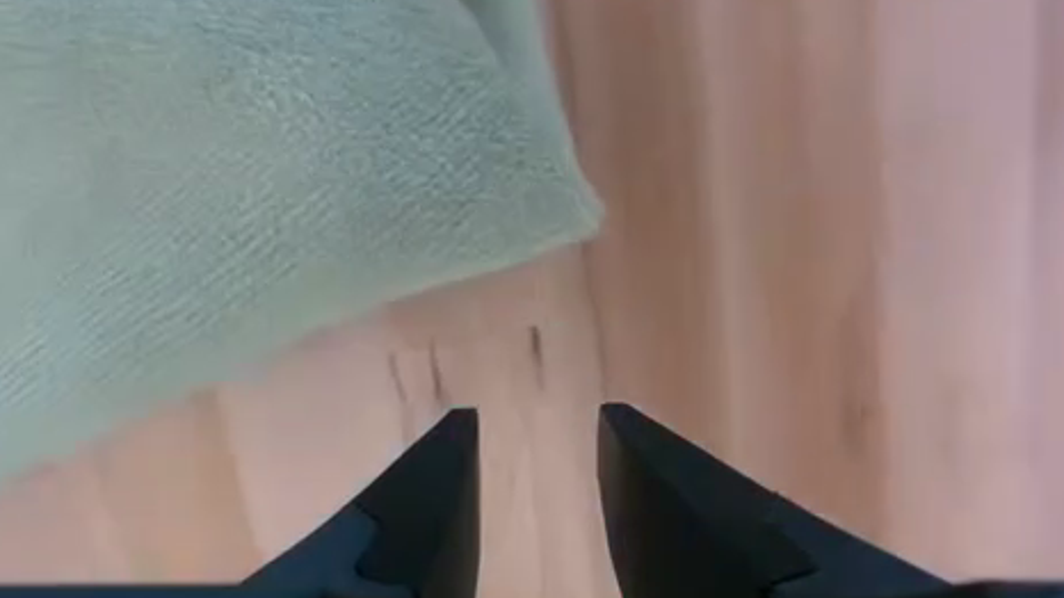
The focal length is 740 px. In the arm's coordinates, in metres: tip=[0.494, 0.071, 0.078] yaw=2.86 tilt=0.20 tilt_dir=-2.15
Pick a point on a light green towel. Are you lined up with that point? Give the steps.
Light green towel: at (142, 124)
Spot straight below the gripper: (489, 336)
Gap right in the picture ≈ -0.069 m
Gap up in the picture ≈ 0.049 m
Picture right, in the arm's axes = (cos(yaw), sin(yaw)) = (cos(2.86), sin(2.86)) = (-0.961, 0.278)
Picture up, in the arm's axes = (-sin(yaw), cos(yaw)) = (-0.278, -0.961)
Move = gap right × picture right + gap up × picture up = -0.069 × (-0.961, 0.278) + 0.049 × (-0.278, -0.961) = (0.053, -0.066) m
Goal = tip + move = (0.494, 0.071) + (0.053, -0.066) = (0.547, 0.005) m
Distance to move = √(0.053² + (-0.066)²) = 0.085 m
Lined up (within 0.02 m)? 0.085 ≥ 0.02, so no
